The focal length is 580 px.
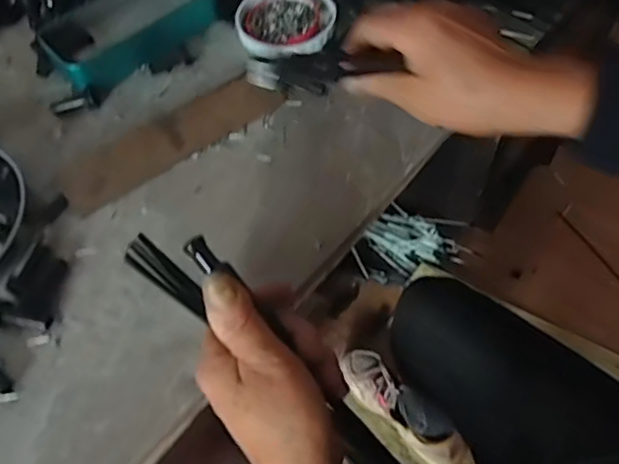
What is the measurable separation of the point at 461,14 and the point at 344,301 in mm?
955

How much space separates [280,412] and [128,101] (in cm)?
31.2

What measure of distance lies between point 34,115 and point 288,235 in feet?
0.83

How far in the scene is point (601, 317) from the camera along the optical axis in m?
1.18

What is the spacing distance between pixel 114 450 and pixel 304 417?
0.403 ft

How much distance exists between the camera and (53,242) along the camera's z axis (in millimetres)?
417

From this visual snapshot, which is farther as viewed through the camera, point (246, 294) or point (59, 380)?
point (59, 380)

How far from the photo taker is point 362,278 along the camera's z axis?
4.036 ft

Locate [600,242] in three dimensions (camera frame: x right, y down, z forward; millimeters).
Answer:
(600, 21, 1195)

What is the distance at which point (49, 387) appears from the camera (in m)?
0.37

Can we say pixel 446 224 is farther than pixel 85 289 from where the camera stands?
Yes

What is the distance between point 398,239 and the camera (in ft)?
4.01

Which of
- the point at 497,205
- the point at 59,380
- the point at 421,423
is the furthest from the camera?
the point at 497,205

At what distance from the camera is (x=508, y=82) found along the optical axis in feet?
1.06

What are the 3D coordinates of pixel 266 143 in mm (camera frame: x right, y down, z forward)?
(-34, -70, 454)

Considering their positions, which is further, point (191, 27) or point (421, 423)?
point (421, 423)

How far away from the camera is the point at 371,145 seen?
1.462 feet

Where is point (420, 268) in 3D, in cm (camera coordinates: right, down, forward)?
(23.3, 7.4, 122.3)

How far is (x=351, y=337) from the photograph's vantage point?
1.18 metres

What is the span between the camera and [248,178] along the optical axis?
43.9 cm

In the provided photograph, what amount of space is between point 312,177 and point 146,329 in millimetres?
159

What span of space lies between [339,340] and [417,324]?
1.858 feet

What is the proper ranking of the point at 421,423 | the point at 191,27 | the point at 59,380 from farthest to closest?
the point at 421,423, the point at 191,27, the point at 59,380
